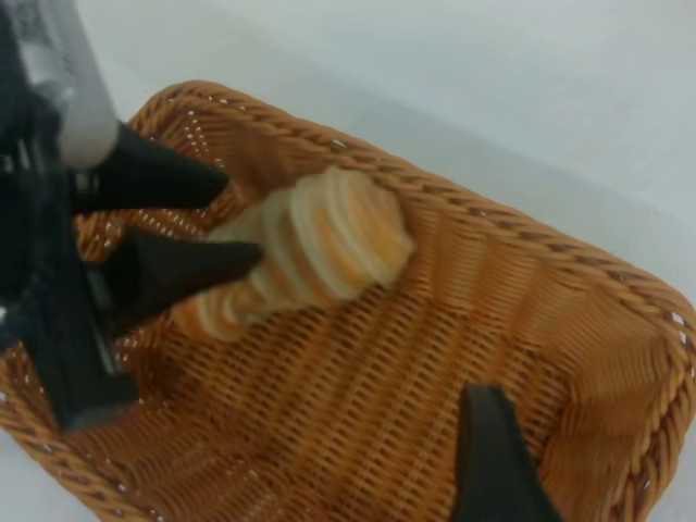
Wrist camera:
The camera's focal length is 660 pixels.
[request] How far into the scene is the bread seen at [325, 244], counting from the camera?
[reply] approximately 30.8 cm
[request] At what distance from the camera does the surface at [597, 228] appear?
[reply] approximately 36.5 cm
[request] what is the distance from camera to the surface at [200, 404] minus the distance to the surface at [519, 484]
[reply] approximately 28.6 cm
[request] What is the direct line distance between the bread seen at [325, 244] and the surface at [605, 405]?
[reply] approximately 14.4 cm
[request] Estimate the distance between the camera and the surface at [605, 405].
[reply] approximately 29.6 cm
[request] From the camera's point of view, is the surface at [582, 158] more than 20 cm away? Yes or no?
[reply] yes
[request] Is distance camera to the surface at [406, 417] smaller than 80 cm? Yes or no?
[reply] yes
